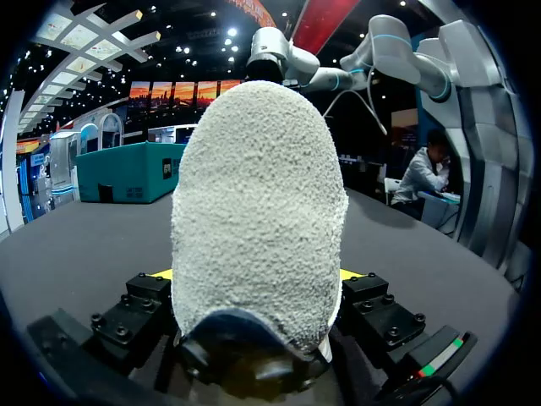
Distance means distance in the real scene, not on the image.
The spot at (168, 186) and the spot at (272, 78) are 15.0 inches apart.
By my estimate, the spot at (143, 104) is 158.0 inches from the camera.
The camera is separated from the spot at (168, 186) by 17.7 inches.
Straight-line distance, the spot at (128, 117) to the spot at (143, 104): 25.1 inches.
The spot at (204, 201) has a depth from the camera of 2.2 inches.
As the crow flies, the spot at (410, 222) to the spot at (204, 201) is 16.0 inches.
